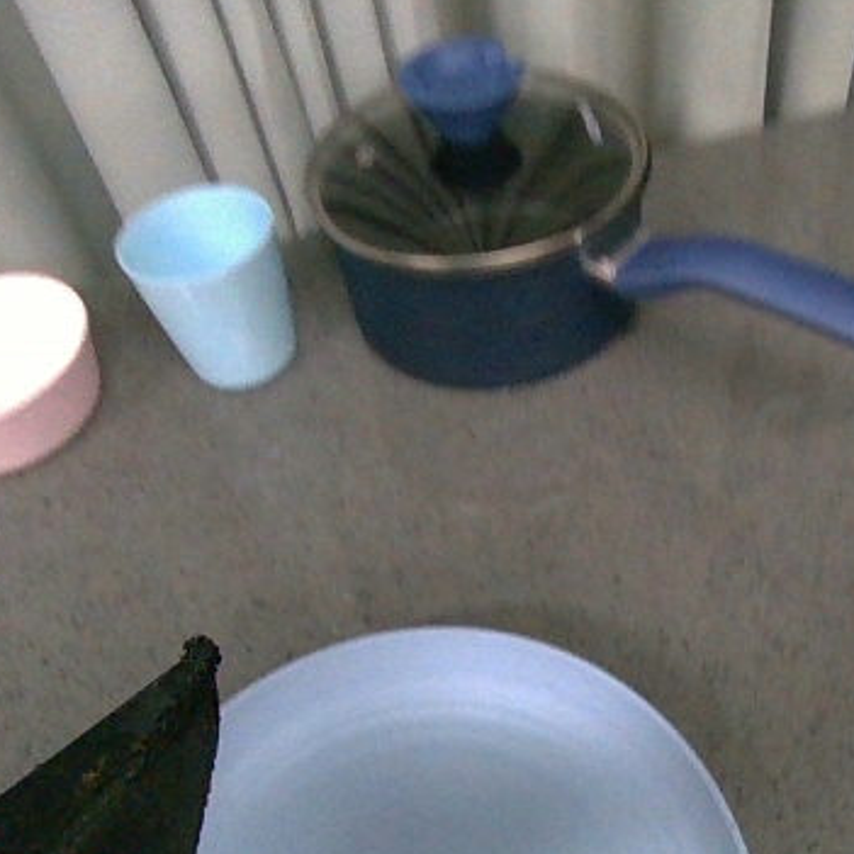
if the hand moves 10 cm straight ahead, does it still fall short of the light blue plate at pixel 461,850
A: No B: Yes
B
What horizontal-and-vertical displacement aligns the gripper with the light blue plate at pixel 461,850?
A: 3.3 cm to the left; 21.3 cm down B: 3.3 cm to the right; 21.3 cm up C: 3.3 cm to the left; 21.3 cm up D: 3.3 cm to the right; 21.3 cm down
A
